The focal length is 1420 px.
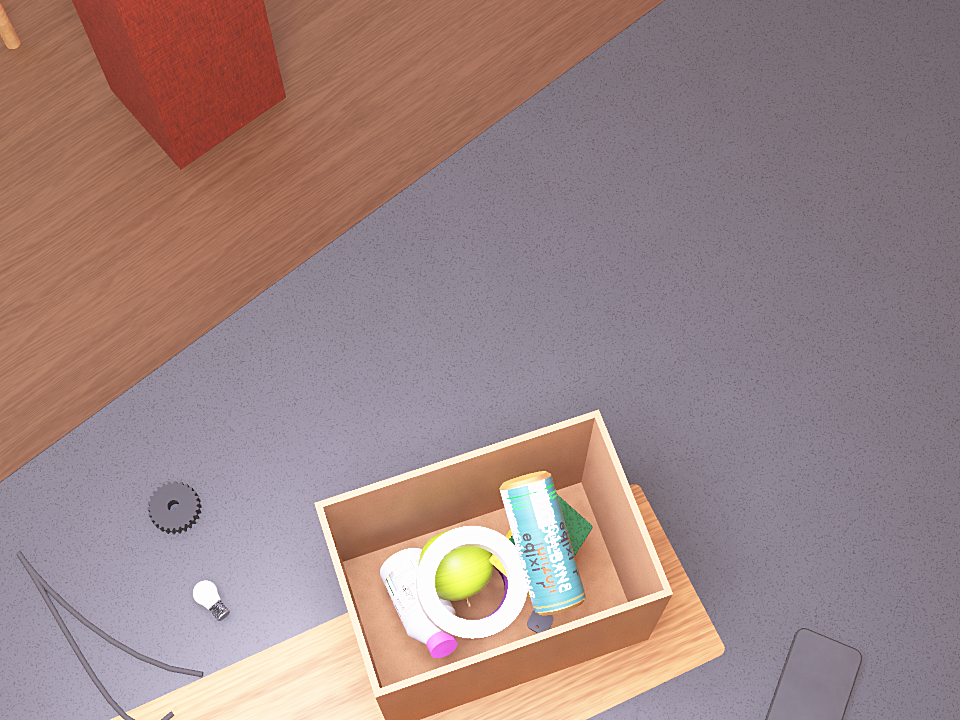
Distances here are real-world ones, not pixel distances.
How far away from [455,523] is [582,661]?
0.21m

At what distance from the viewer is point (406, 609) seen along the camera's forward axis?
1.49m

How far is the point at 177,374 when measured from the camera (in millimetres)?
1686

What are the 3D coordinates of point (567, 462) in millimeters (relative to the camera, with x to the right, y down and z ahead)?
(95, 112, 1540)

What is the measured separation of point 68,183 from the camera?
2.62 meters

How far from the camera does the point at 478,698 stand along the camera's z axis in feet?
5.04

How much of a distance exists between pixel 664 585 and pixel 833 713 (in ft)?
1.01

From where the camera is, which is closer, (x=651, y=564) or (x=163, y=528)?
(x=651, y=564)

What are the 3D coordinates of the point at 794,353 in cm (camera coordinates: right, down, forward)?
(37.6, -0.8, 169.5)

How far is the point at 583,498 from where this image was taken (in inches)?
63.90

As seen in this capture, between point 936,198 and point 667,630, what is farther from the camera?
point 936,198

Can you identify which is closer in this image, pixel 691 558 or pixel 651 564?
pixel 651 564

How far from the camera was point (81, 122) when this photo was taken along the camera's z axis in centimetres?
267.3

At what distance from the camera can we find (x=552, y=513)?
4.520ft

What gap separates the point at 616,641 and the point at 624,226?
1.748ft

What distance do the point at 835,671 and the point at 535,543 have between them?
40.7 cm

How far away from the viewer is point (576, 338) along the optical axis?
1.70 metres

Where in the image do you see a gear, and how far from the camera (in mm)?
(178, 516), 1603 mm
